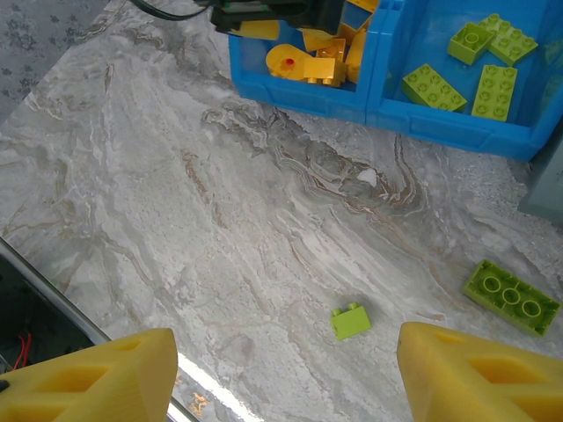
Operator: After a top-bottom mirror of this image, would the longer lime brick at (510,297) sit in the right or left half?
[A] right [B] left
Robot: [A]
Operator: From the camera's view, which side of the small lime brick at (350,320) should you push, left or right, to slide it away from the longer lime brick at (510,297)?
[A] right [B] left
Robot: [A]
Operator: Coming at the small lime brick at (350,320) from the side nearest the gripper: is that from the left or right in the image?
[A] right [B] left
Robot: [B]
